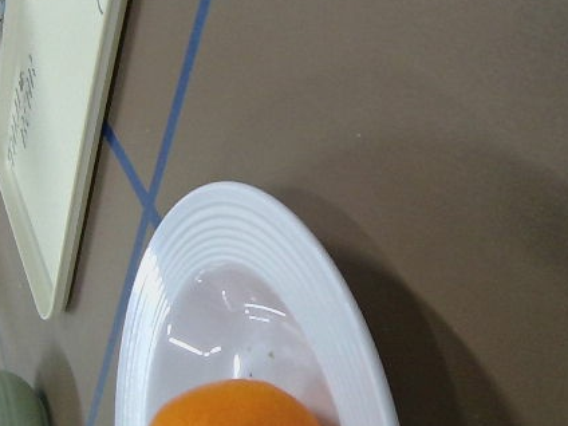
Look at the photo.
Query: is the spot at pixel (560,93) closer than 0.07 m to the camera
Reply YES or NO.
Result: NO.
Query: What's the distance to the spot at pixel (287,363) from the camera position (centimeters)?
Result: In camera coordinates, the spot at pixel (287,363) has a depth of 21 cm.
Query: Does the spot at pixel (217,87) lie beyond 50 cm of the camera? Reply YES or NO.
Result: NO.
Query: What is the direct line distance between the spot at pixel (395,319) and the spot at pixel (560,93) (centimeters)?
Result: The spot at pixel (560,93) lies at a distance from the spot at pixel (395,319) of about 9 cm.
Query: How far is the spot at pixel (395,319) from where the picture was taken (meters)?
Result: The estimated depth of the spot at pixel (395,319) from the camera is 0.19 m.
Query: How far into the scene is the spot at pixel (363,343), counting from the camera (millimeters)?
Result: Seen from the camera, the spot at pixel (363,343) lies at a depth of 146 mm.
